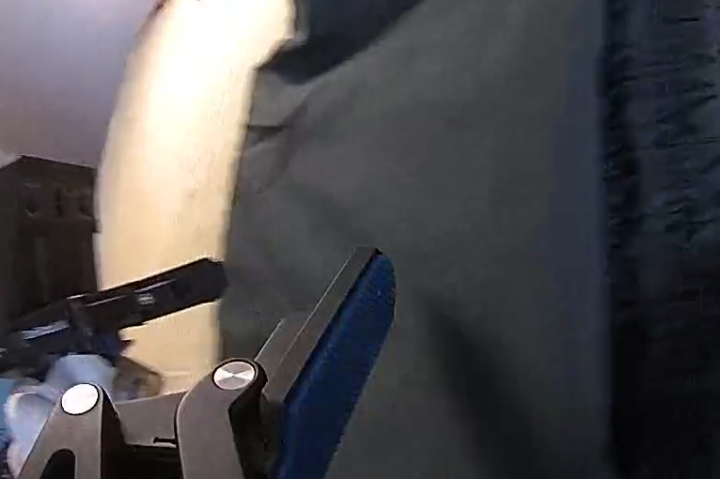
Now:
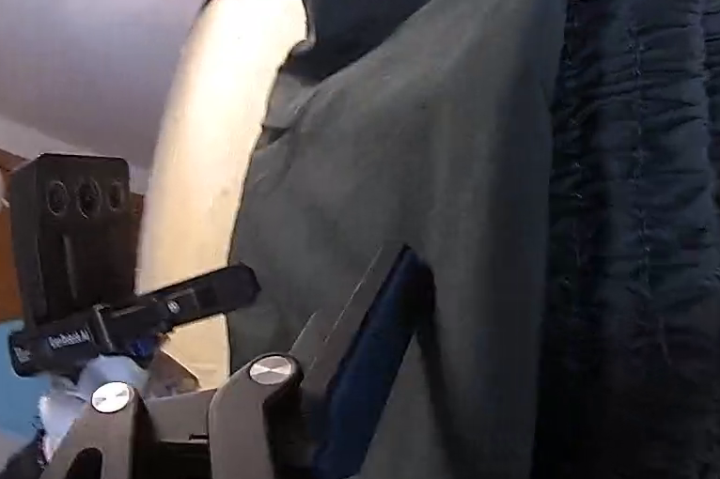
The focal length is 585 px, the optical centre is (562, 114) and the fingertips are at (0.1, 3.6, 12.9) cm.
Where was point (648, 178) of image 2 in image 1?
[676, 148]
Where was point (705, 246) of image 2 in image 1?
out of view
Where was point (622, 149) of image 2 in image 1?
[650, 124]
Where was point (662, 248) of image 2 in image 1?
[693, 205]
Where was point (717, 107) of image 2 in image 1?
out of view
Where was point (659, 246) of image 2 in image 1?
[690, 204]
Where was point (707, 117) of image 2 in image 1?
out of view
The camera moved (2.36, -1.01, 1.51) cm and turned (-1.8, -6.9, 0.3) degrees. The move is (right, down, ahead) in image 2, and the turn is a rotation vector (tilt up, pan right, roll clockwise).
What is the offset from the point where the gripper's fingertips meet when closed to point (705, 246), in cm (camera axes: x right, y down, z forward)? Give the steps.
Match in image 1: out of view, so can't triangulate
Depth ≈ 11.0 cm
Right of the camera ≈ 2.8 cm
Down from the camera ≈ 2.6 cm
From the fingertips = (right, down, depth) - fingertips = (2.8, 2.6, 11.0) - (0.1, 3.6, 12.9) = (2.7, -1.0, -1.9) cm
Between the fingers? maybe
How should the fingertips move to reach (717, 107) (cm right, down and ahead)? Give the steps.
Match in image 1: out of view, so can't triangulate
Depth ≈ 12.5 cm
Right of the camera = (x - centre x) × depth / focal length = (717 - 562) × 12.5 / 585 = 3.3 cm
Down from the camera = (y - centre y) × depth / focal length = (107 - 114) × 12.5 / 585 = -0.1 cm
From the fingertips = (right, down, depth) - fingertips = (3.3, -0.1, 12.5) - (0.1, 3.6, 12.9) = (3.2, -3.7, -0.4) cm
Between the fingers? no
